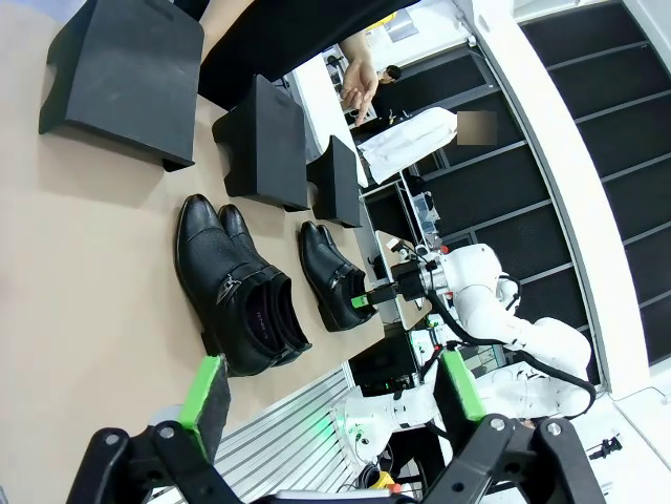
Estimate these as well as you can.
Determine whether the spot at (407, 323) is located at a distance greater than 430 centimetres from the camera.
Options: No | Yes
No
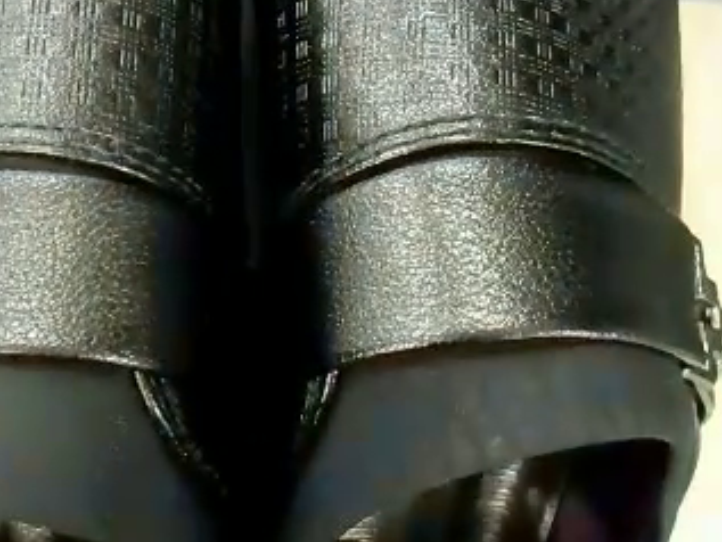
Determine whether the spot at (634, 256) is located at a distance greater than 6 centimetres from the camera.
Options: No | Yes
Yes
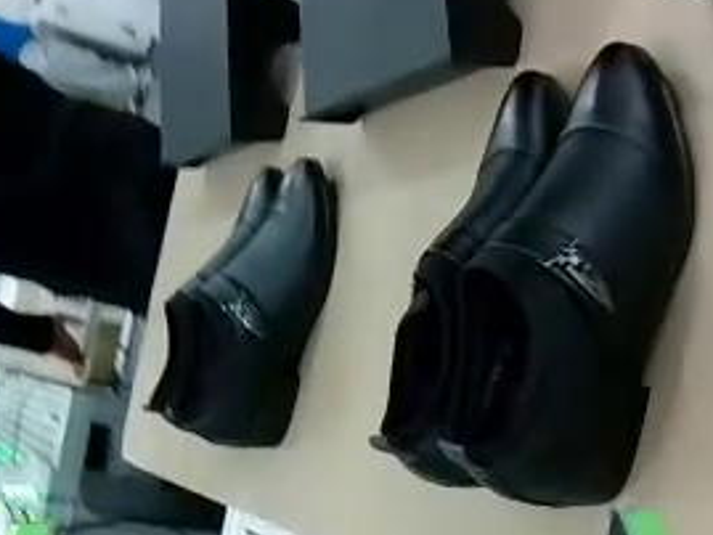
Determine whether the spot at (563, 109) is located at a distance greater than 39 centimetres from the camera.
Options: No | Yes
Yes
